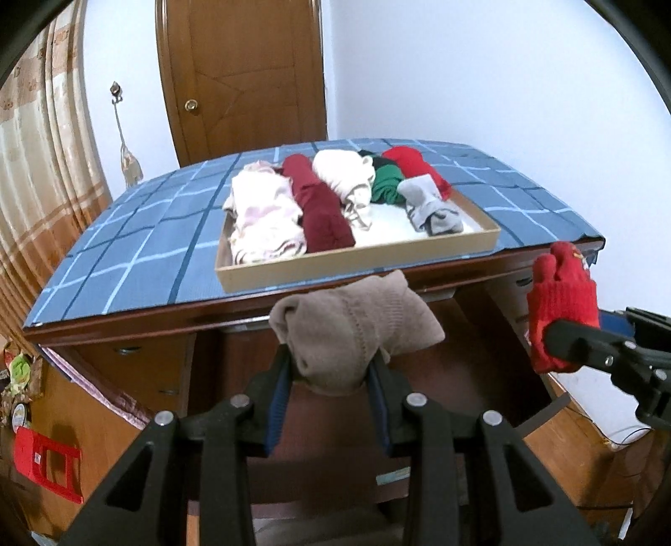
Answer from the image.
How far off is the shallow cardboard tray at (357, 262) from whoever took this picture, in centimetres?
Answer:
~23 cm.
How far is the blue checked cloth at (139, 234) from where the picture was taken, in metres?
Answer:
~0.34 m.
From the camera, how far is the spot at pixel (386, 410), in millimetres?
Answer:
~75 mm.
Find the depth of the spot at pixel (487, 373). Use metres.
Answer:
~0.31 m.
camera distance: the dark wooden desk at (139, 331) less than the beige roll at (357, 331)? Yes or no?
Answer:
No.
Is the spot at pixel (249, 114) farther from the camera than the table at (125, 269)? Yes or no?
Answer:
Yes.
